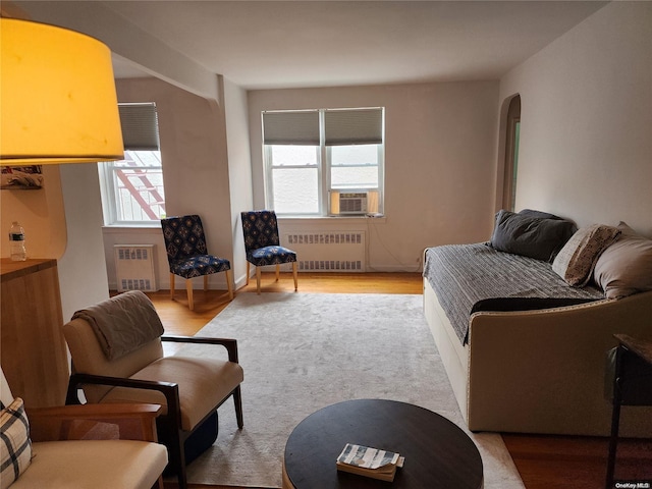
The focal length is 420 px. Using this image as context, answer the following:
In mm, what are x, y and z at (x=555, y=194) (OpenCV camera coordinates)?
(1968, -432, 3580)

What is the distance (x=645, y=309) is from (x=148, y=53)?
11.6 feet

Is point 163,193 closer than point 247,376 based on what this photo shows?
No

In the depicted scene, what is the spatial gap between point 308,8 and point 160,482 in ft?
8.95

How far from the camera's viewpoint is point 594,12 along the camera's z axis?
2.87m

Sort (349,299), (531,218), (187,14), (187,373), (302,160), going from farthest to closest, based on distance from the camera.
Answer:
(302,160)
(349,299)
(531,218)
(187,14)
(187,373)

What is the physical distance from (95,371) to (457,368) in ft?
6.40

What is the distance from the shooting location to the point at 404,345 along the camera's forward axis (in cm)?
335

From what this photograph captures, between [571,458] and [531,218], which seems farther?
[531,218]

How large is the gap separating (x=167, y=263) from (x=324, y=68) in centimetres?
292

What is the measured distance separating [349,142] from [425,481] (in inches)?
188

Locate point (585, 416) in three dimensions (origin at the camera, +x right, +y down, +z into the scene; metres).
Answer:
(1.33, 0.88, 2.15)

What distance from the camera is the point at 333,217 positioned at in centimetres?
573

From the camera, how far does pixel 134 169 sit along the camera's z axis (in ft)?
17.4

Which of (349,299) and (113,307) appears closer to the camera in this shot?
(113,307)

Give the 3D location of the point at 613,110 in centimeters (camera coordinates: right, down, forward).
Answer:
(185, -86, 268)

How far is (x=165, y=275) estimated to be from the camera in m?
5.16

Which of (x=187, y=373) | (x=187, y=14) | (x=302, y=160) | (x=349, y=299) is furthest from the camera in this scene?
(x=302, y=160)

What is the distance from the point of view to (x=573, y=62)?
10.6ft

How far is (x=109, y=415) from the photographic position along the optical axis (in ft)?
5.12

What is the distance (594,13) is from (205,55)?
10.1 ft

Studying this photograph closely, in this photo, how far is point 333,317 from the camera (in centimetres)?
402

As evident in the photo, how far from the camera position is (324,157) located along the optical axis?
5.66m
